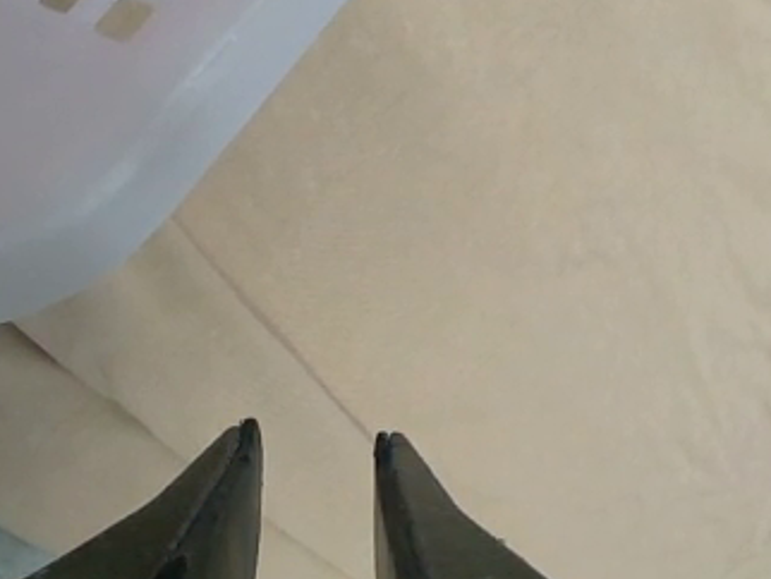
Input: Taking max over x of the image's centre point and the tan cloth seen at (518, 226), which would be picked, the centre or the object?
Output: the object
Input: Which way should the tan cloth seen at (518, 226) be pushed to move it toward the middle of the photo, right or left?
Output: left
